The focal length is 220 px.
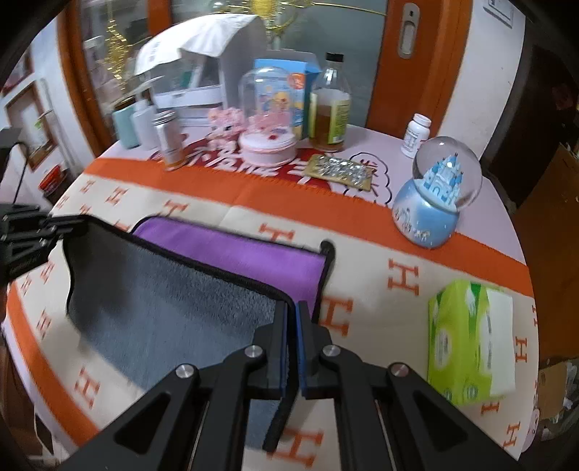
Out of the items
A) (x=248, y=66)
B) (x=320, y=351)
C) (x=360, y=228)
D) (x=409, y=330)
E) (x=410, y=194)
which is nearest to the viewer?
(x=320, y=351)

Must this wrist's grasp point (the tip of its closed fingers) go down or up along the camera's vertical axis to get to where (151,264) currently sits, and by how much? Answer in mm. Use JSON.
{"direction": "up", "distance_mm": 21}

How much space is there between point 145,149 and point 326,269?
0.522 metres

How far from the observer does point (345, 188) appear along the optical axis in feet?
1.134

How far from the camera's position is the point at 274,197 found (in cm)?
32.6

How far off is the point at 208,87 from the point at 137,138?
0.774 ft

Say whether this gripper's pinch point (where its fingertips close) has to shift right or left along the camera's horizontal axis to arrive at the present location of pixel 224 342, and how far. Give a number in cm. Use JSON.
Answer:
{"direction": "left", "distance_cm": 5.5}

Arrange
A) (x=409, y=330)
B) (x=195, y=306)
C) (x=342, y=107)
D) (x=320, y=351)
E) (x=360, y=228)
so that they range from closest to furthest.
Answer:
(x=320, y=351) < (x=195, y=306) < (x=409, y=330) < (x=360, y=228) < (x=342, y=107)

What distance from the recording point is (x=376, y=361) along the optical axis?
20.0cm

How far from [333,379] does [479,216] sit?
0.474 metres

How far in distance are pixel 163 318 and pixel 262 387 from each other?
0.519 feet

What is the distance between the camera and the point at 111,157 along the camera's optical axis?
0.432m

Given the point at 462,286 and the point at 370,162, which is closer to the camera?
the point at 462,286

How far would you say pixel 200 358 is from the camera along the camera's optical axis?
0.162 metres

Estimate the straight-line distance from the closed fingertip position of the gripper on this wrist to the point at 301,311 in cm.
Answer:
2.4

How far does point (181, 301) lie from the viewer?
17.9 centimetres

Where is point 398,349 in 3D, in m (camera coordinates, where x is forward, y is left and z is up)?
(0.206, -0.120, -0.111)

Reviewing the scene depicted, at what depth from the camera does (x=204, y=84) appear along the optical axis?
1.246 ft

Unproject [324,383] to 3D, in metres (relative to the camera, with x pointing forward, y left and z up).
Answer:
(0.065, -0.012, -0.046)

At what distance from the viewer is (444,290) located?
0.201 metres

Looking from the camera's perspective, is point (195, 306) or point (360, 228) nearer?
point (195, 306)

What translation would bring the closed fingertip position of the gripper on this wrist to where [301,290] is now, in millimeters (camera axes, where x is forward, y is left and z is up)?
(106, -11, -8)

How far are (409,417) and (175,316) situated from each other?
0.192m

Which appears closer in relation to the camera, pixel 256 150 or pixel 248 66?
pixel 256 150

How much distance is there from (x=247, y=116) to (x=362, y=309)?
0.361 meters

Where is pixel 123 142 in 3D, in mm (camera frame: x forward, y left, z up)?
(424, 455, 290)

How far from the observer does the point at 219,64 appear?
1.065 feet
